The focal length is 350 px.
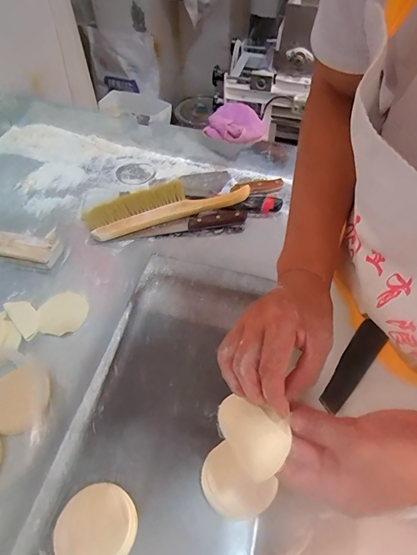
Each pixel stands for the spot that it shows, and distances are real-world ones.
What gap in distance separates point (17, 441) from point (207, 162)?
71.3cm

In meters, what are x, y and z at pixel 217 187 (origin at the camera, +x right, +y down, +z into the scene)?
(0.022, -0.223, 0.850)

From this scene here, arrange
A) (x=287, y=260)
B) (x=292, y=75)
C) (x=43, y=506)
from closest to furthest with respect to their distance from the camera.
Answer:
1. (x=287, y=260)
2. (x=43, y=506)
3. (x=292, y=75)

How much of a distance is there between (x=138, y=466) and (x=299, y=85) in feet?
4.890

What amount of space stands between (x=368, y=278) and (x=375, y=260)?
2.1 centimetres

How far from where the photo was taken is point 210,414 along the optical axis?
51.3cm

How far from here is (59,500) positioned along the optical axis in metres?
0.451

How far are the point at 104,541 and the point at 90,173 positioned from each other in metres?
0.748

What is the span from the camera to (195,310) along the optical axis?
0.611m

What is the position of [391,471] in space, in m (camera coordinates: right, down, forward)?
(0.140, 0.148, 0.270)

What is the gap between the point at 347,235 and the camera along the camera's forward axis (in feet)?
1.341

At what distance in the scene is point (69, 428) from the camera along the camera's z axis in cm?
50.1

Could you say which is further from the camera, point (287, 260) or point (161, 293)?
point (161, 293)

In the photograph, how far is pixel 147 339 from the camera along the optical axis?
578 mm

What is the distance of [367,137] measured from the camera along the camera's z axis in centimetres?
23.9

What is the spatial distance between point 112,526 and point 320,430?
0.279m

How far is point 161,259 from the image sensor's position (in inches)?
26.91

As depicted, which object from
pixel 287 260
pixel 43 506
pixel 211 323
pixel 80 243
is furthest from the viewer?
pixel 80 243

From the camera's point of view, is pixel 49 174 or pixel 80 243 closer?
pixel 80 243

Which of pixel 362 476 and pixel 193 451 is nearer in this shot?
pixel 362 476

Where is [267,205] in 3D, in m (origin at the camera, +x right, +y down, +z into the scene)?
(0.133, -0.162, 0.771)

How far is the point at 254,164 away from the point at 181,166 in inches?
7.27

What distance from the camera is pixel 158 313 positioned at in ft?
1.990
